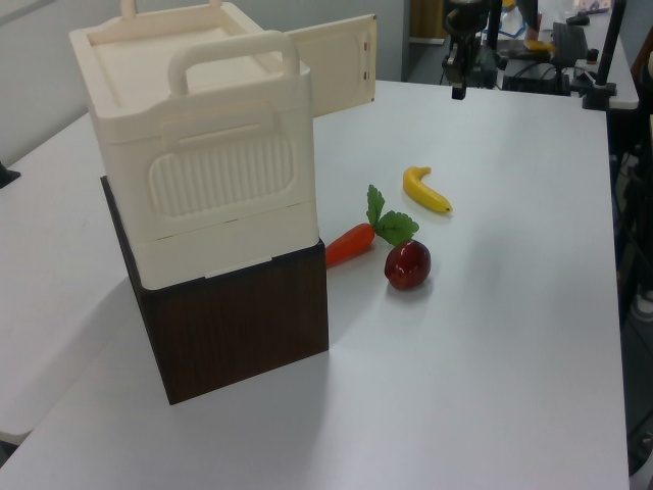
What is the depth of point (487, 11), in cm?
101.5
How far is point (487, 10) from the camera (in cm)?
101.4
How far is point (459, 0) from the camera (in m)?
0.996
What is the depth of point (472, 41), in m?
1.065
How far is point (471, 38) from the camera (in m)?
1.067
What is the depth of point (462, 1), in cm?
99.5
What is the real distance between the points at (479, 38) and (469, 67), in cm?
5.5
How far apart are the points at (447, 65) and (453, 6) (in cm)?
9.3
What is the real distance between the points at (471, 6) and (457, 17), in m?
0.027
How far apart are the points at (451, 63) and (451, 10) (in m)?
0.083
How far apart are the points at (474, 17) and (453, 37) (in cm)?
4.5
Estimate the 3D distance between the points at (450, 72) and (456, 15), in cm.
9.4
